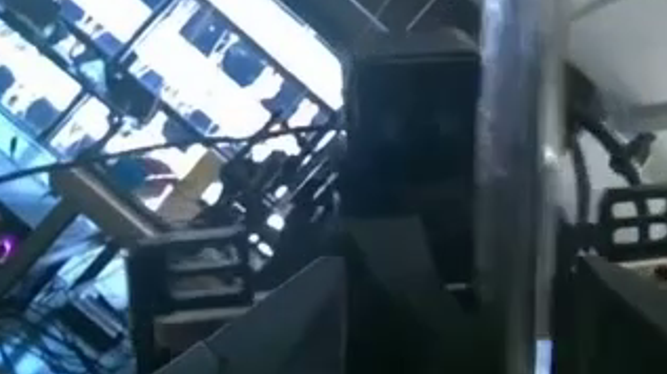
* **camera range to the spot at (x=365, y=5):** 465.6 cm.
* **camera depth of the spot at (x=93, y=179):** 201.1 cm.
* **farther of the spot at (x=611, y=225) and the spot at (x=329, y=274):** The spot at (x=611, y=225).
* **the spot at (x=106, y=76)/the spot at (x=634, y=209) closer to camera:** The spot at (x=634, y=209).
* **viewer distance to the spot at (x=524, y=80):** 10.4 cm.
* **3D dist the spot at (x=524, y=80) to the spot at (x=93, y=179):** 203.1 cm.
